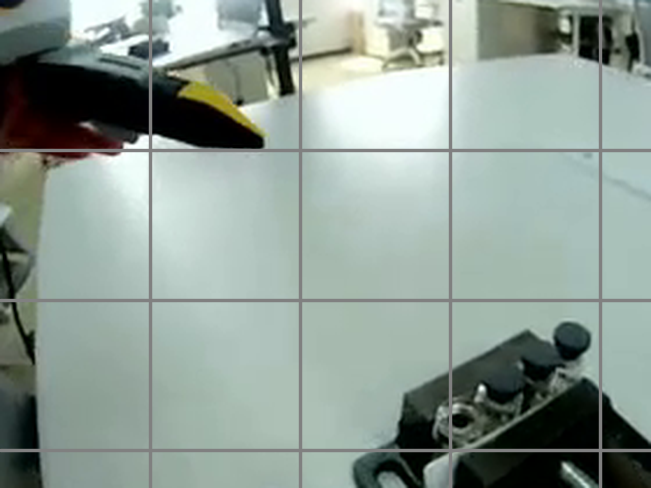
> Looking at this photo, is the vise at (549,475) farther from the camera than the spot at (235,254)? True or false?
False
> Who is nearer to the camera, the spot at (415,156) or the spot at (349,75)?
The spot at (415,156)
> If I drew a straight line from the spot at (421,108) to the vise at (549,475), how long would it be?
0.614 metres
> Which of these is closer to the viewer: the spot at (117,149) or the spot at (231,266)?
The spot at (117,149)
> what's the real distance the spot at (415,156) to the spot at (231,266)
0.264 metres
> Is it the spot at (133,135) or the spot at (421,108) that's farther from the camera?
The spot at (421,108)
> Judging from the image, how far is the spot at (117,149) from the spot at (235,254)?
0.150 metres
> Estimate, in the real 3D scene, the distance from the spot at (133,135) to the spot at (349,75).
4.004 metres
